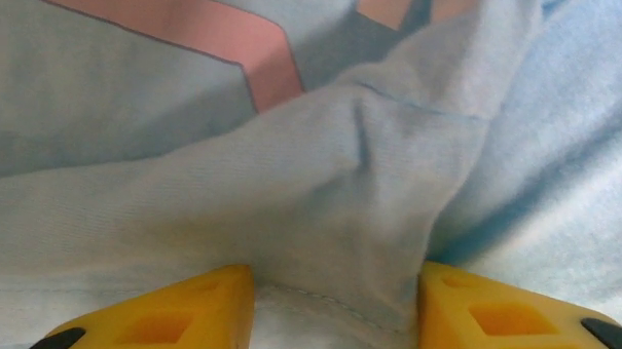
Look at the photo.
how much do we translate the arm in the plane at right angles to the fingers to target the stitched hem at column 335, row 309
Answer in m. Right 0.001 m, down 0.007 m.
